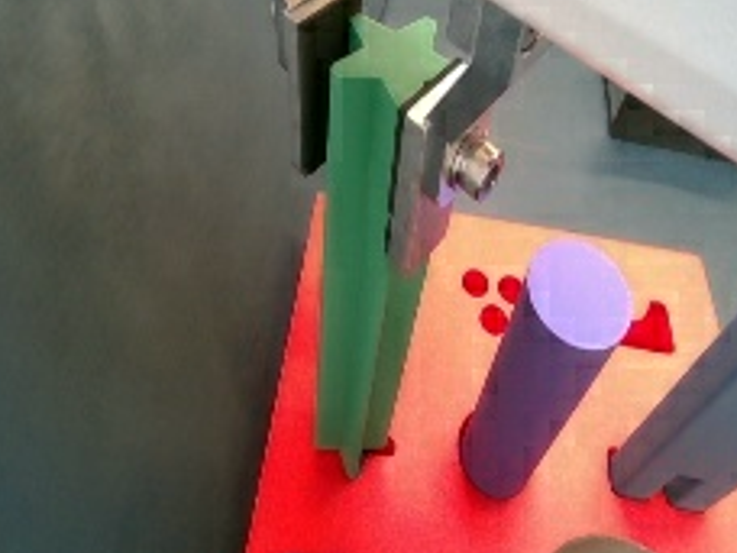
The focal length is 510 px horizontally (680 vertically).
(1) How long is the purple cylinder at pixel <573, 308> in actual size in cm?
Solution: 9.8 centimetres.
